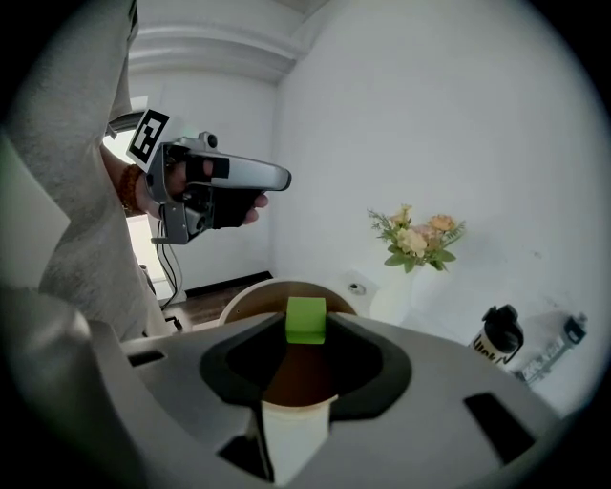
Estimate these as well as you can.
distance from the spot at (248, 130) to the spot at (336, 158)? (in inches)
about 36.1 inches
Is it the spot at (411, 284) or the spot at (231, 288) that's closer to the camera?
the spot at (411, 284)
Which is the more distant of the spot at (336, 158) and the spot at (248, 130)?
the spot at (248, 130)
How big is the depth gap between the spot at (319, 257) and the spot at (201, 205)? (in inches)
about 24.9 inches
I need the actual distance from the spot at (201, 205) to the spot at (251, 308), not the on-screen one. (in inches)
about 6.2 inches
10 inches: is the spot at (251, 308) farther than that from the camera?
no
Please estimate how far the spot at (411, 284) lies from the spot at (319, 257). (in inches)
about 20.8 inches
